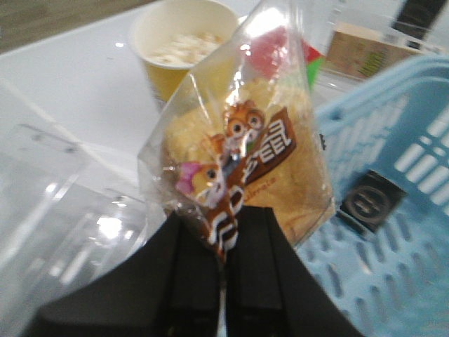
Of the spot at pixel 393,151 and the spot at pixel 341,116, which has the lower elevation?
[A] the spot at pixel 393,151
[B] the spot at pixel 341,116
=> A
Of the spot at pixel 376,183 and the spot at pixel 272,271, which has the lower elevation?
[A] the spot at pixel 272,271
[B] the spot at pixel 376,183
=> B
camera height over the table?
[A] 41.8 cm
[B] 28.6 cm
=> A
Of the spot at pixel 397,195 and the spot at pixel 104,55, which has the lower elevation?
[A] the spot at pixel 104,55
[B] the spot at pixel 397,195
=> A
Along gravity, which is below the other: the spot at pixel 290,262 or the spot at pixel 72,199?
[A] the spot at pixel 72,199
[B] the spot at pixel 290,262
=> A
